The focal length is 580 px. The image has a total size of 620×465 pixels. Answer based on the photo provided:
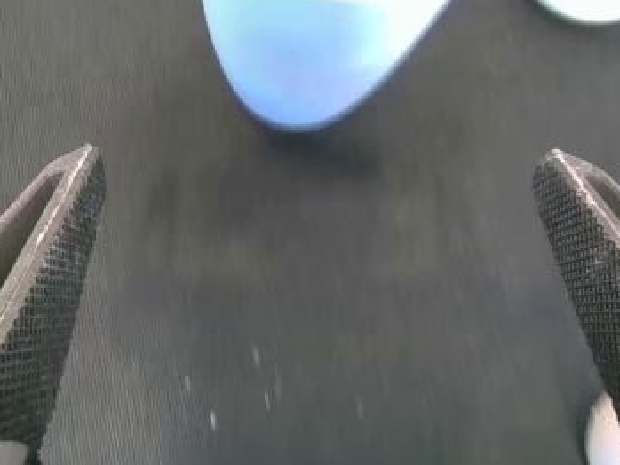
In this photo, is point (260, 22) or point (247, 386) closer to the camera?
point (260, 22)

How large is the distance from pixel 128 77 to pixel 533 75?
163mm

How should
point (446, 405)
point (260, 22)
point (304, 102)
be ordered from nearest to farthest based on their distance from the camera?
point (260, 22) → point (304, 102) → point (446, 405)

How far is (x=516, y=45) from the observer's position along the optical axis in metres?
0.239

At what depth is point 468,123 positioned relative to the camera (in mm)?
228

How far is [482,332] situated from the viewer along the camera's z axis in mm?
212

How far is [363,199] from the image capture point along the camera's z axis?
0.712 ft

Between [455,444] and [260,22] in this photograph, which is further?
[455,444]

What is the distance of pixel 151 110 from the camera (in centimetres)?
21.3

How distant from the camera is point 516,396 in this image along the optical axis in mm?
209

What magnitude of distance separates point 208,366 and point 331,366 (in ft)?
0.138

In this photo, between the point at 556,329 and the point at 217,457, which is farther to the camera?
the point at 556,329

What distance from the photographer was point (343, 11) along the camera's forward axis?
12.5 centimetres

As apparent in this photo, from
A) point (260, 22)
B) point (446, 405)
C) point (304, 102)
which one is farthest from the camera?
point (446, 405)

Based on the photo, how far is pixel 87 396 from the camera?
189 millimetres

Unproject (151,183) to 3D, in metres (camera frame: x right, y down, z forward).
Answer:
(-0.058, -0.018, 0.207)

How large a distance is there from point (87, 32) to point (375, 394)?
6.88 inches

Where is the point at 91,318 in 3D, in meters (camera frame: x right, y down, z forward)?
(-0.075, 0.030, 0.194)

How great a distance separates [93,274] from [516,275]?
0.153m

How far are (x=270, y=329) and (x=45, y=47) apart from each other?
14.0 cm

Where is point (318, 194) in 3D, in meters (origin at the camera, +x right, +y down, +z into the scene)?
(0.003, -0.014, 0.215)

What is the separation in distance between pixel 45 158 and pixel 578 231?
0.577 feet

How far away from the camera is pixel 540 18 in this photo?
24.4cm
